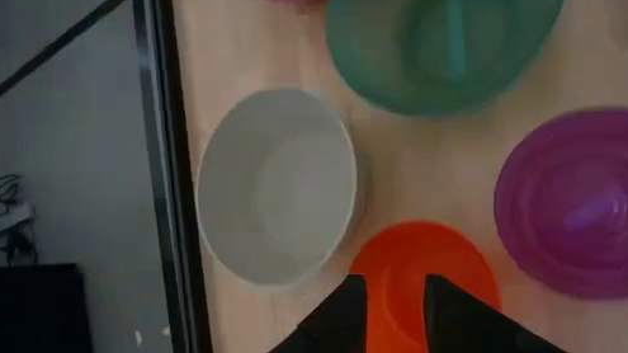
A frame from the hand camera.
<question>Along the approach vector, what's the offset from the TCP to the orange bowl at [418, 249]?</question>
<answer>Roughly 213 mm ahead of the tips.</answer>
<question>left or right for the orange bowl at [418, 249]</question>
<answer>right</answer>
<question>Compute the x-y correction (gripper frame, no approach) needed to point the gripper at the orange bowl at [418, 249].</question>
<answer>It's 34 mm to the right and 82 mm down in the gripper's frame.</answer>
